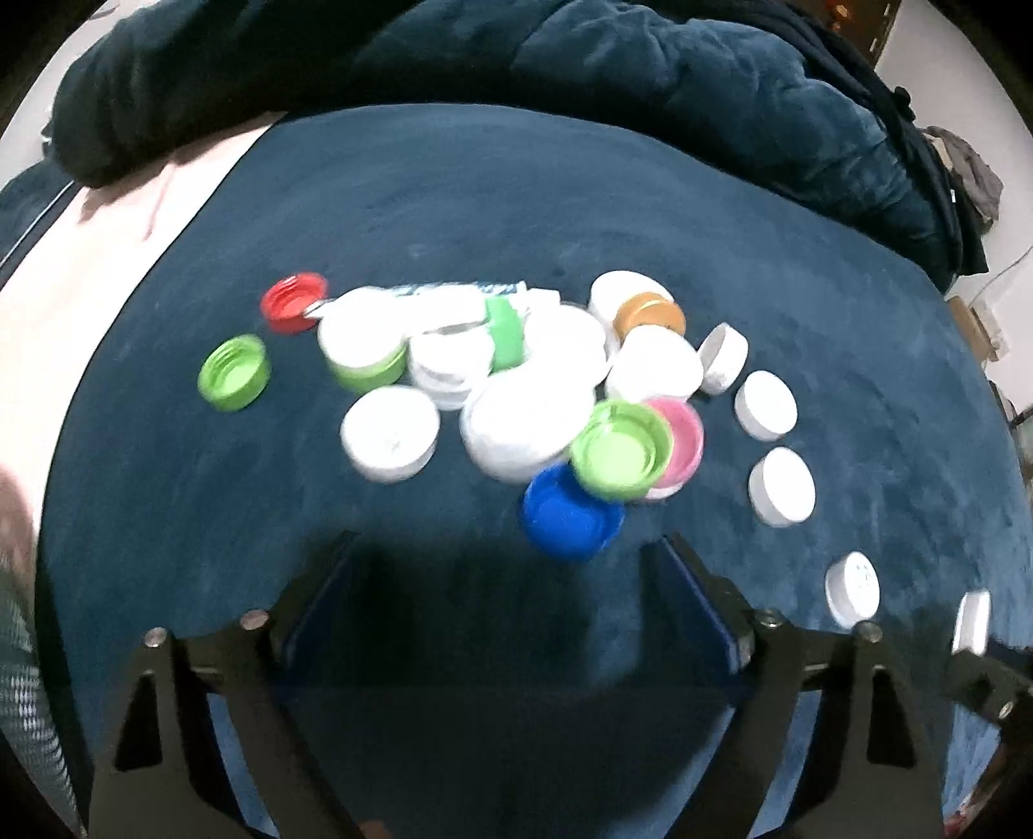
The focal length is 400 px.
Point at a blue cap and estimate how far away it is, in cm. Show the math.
Pixel: (571, 513)
Endpoints: (527, 488), (607, 545)
Apparent size = √((607 - 527)² + (545 - 488)²) = 98 px
Actual size ≈ 3.1 cm
Distance from the camera = focal length · actual size / apparent size = 400 · 3.1 / 98 = 12.7 cm
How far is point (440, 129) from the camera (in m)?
0.259
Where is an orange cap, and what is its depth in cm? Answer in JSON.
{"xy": [647, 313], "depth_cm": 14.6}
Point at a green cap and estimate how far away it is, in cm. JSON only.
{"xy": [620, 449], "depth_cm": 11.9}
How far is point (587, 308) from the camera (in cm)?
17.2
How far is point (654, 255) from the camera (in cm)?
20.8
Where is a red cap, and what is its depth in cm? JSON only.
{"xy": [294, 301], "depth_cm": 14.7}
